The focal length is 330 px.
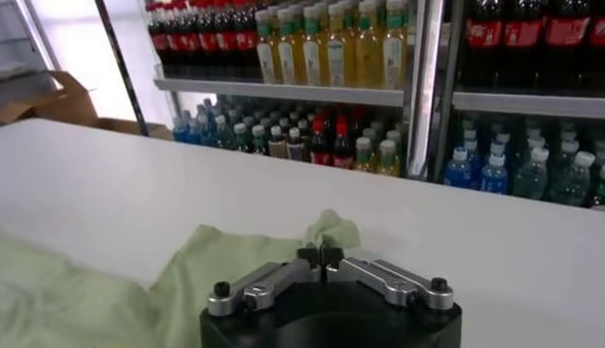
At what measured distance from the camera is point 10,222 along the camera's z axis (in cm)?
33.9

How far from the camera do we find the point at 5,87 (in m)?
2.47

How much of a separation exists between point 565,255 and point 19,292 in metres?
0.40

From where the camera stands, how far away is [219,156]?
0.41m

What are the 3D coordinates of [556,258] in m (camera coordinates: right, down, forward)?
(0.175, 0.058, 0.219)

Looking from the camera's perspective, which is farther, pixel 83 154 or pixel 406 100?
pixel 406 100

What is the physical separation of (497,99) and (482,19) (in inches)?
6.52

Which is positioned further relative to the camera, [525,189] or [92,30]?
[92,30]

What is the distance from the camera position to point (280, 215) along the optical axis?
0.30m

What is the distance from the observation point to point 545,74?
2.173 feet

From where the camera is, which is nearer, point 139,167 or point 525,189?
point 139,167

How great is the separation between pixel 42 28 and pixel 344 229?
3.09m

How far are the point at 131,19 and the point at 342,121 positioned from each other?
1742 mm

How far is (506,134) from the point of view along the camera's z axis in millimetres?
848

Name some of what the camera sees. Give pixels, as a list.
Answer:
- thin green tuft (323, 233)

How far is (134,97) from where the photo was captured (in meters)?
1.16

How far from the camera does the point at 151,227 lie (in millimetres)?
303

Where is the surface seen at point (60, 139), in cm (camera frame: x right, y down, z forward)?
(-38.6, -5.5, 53.5)
